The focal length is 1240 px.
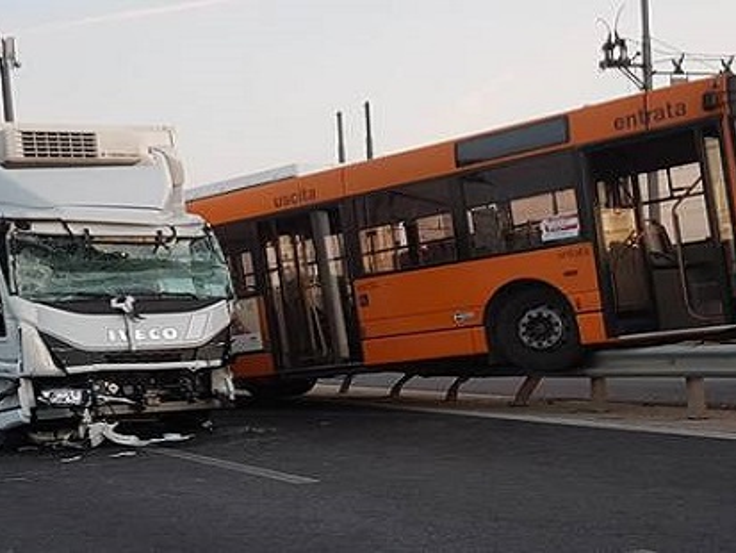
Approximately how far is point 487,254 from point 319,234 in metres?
2.69

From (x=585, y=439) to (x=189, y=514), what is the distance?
4.12 meters

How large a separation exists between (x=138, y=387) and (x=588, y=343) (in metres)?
4.59

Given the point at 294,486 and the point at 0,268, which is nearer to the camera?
the point at 294,486

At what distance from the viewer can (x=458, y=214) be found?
13.8 metres

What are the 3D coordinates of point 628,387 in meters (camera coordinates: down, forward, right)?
(1.49, 16.58, 3.47)

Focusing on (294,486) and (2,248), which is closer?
(294,486)

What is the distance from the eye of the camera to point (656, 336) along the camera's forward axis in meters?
12.9

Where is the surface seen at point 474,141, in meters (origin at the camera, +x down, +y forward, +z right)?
(-1.48, 13.67, 1.18)

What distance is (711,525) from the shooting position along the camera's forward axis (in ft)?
22.3

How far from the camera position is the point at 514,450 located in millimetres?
10275

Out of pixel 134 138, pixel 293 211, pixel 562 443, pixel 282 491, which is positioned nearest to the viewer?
pixel 282 491

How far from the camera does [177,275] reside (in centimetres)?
1236

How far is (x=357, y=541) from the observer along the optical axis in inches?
269

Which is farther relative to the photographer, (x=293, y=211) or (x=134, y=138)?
(x=293, y=211)

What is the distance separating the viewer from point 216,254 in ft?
42.3

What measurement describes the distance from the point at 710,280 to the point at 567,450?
2.99 m

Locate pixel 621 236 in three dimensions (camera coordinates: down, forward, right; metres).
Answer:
(-0.41, 12.72, 2.59)

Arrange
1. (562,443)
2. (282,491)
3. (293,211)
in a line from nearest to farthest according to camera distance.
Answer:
1. (282,491)
2. (562,443)
3. (293,211)

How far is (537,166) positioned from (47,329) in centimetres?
531

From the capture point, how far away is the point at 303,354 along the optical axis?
1593cm

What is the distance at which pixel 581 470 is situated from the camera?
9.02 m

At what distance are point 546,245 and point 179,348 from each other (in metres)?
3.99
